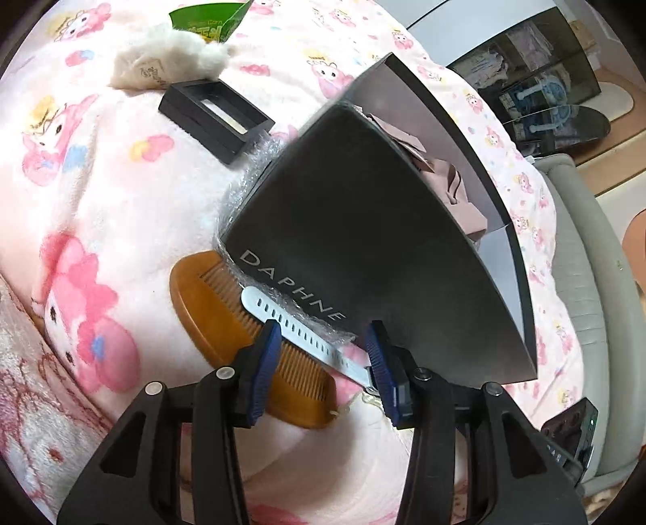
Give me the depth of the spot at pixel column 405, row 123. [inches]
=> 9.8 inches.
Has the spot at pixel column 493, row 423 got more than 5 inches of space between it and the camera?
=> No.
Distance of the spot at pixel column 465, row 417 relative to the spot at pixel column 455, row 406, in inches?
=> 0.6 inches.
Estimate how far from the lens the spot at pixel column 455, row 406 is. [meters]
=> 0.061 meters.
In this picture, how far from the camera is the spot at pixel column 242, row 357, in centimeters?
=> 8.6 centimeters.
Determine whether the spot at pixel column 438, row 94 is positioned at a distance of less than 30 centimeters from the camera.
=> No.
